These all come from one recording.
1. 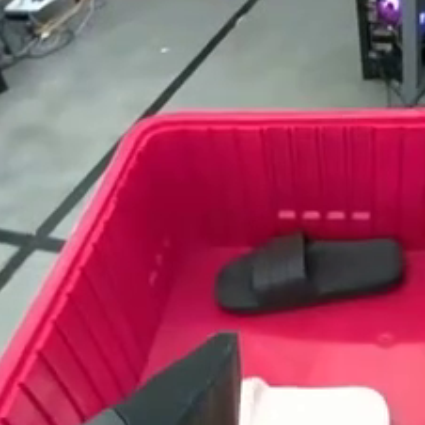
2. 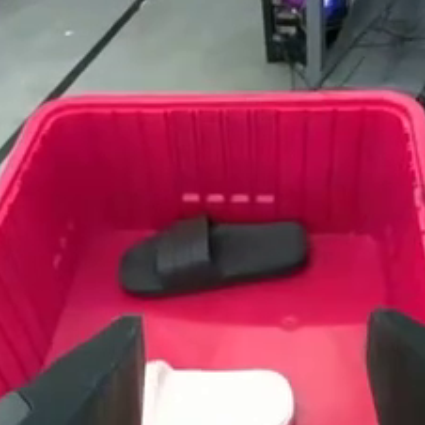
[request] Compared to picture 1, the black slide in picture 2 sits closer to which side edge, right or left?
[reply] left
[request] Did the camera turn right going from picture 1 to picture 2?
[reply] yes
